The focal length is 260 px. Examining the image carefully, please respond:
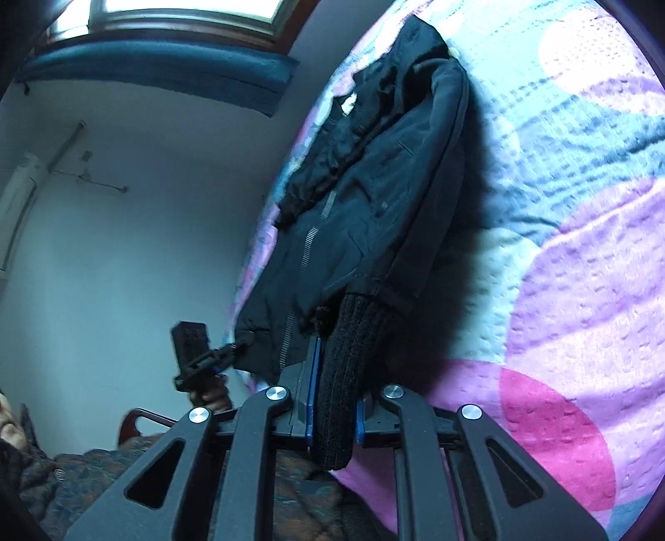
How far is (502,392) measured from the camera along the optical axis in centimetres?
10.9

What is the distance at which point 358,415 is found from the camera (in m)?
0.076

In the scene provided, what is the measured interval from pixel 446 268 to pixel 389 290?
89 millimetres

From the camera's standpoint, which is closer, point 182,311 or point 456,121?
point 456,121

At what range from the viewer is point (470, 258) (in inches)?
5.82

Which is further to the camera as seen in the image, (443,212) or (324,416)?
(443,212)

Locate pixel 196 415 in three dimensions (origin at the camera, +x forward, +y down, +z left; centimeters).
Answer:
(6.4, 4.4, 4.5)

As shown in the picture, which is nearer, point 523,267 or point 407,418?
point 407,418

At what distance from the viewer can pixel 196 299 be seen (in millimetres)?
1165

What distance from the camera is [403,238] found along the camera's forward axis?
3.90 inches

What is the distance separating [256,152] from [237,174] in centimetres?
23.2

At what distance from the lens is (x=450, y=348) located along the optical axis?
146mm

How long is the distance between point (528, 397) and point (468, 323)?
0.061 metres

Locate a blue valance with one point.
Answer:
(166, 70)

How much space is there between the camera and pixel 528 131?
11.1 cm

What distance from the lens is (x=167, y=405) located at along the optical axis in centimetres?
94.6

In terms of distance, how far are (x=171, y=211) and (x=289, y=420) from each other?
144.7cm

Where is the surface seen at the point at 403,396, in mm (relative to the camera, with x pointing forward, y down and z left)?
(77, 40, -23)
